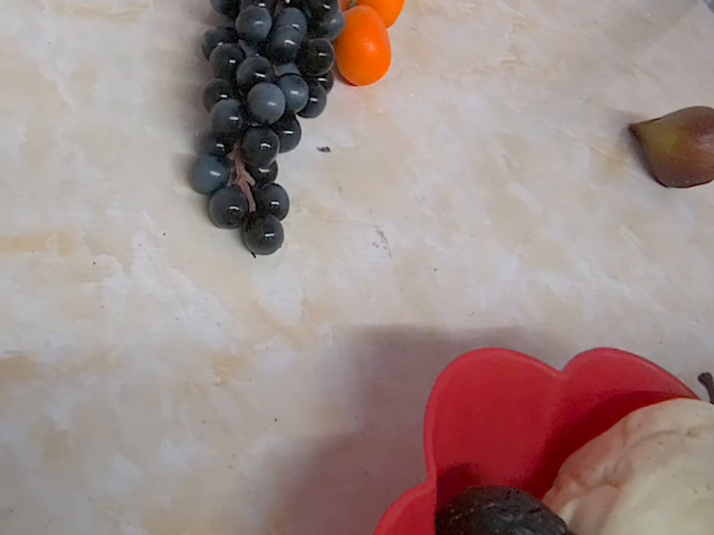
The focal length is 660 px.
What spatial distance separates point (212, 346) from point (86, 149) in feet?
0.340

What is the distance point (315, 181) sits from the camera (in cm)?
35.2

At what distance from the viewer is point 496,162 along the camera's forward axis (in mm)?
448

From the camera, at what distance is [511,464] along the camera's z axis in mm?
296

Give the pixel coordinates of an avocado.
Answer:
[482, 529]

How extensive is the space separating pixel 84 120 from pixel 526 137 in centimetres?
30.7

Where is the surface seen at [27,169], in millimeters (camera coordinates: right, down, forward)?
(-142, -40, 258)

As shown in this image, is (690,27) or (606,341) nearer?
(606,341)

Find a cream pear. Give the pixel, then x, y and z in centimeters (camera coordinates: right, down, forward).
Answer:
(676, 508), at (10.2, 7.6, 26.9)

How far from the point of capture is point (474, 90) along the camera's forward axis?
480 millimetres

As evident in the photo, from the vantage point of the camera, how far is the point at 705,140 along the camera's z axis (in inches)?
20.08

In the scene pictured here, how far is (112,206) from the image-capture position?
10.76 inches

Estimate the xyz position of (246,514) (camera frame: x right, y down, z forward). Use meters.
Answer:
(-0.042, 0.084, 0.243)

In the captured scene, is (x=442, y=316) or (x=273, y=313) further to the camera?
(x=442, y=316)

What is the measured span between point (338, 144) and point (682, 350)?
8.94 inches

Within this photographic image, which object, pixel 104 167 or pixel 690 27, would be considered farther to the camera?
pixel 690 27

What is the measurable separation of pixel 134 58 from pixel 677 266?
365mm

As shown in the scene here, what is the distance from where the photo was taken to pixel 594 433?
1.035 feet

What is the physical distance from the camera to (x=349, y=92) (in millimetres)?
408
